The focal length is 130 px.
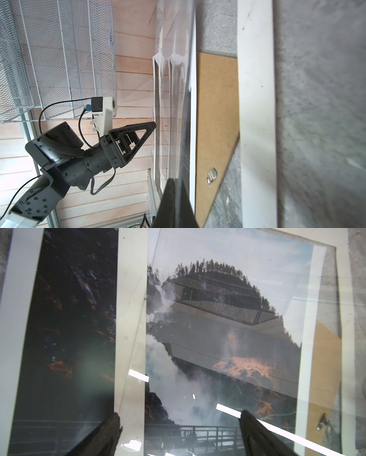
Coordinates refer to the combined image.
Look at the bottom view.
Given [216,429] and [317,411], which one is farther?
[317,411]

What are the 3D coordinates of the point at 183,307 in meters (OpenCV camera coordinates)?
(0.004, -0.035, 0.126)

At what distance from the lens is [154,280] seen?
0.12 m

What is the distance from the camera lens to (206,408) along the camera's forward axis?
0.13 m

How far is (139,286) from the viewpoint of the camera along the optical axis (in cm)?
11.7

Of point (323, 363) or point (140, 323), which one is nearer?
point (140, 323)

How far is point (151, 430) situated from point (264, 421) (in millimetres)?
123

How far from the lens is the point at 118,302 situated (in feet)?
0.37

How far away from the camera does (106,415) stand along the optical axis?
10.7 centimetres

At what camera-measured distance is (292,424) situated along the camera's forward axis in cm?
15.1

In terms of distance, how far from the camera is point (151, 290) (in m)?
0.12

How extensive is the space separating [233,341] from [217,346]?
20 mm

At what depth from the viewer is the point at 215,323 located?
134mm

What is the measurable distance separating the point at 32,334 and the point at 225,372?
0.548ft

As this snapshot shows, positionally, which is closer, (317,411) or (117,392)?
(117,392)

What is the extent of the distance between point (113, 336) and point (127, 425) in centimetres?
7.4

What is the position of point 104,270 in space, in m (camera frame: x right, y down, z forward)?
(-0.064, -0.061, 0.111)
